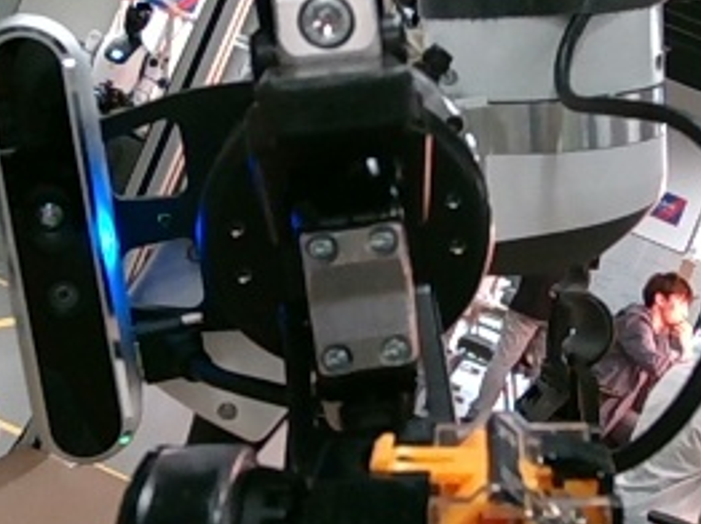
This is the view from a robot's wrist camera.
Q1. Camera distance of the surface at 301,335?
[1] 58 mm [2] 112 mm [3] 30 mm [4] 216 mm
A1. [4] 216 mm

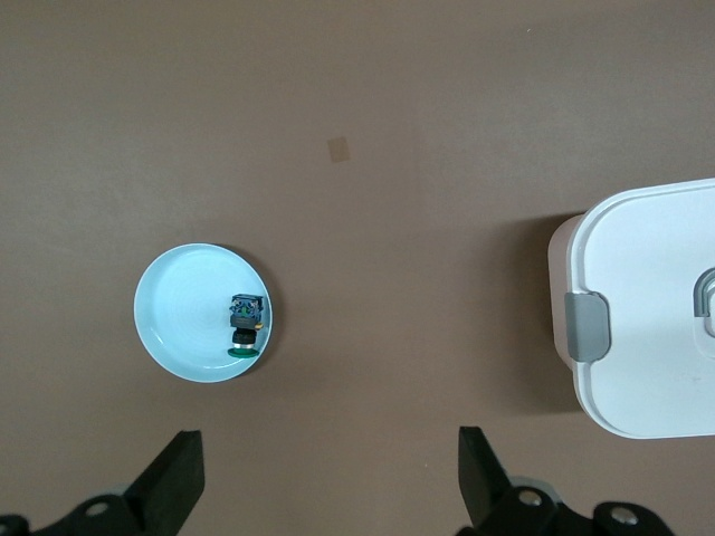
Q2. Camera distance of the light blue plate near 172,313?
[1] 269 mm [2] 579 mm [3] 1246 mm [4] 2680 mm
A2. [2] 579 mm

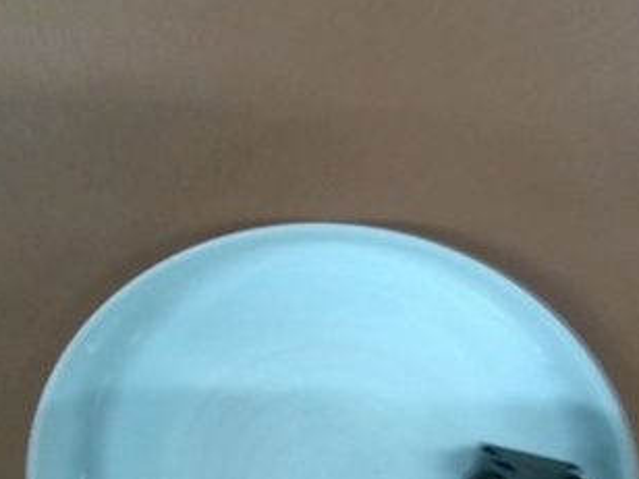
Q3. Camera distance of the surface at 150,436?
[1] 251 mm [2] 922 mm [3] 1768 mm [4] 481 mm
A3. [1] 251 mm

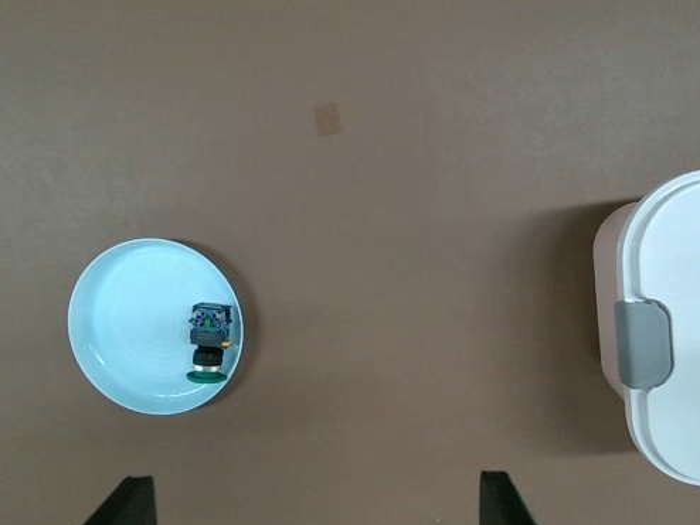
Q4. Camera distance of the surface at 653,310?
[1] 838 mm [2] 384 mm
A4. [2] 384 mm

